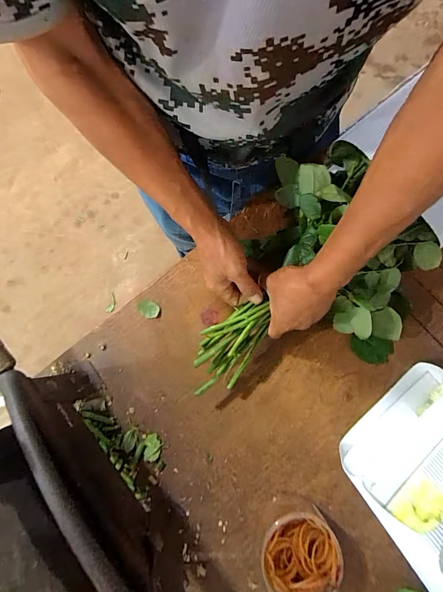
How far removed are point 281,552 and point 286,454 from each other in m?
0.11

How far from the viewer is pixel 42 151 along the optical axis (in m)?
1.28

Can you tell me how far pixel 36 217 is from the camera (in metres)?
1.28

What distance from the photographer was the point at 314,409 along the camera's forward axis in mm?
499

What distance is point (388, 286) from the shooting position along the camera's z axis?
17.96 inches

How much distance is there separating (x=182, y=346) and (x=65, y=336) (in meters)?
0.84

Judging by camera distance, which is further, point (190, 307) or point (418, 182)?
point (190, 307)

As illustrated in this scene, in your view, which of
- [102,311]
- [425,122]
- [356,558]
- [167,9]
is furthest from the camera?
[102,311]

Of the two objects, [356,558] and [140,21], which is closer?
[140,21]

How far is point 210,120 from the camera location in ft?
1.12

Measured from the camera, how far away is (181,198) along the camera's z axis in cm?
38.1

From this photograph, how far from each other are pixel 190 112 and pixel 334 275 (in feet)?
0.77

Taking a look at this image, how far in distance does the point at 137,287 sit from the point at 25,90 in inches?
36.61

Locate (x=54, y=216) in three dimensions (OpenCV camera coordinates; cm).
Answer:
(-65.4, -31.4, 127.5)

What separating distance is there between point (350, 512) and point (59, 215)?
1.30 metres

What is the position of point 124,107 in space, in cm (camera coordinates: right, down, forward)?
(-10.0, -19.6, 32.7)

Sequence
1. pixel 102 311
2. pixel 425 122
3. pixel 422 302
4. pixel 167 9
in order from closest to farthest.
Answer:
pixel 167 9
pixel 425 122
pixel 422 302
pixel 102 311

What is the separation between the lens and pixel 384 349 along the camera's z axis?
0.51 meters

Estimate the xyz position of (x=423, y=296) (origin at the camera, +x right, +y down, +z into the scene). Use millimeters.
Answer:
(332, -1, 524)

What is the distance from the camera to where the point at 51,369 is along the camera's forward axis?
0.51 meters

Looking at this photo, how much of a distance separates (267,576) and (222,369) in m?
0.24

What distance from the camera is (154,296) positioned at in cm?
52.8

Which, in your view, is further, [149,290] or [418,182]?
[149,290]
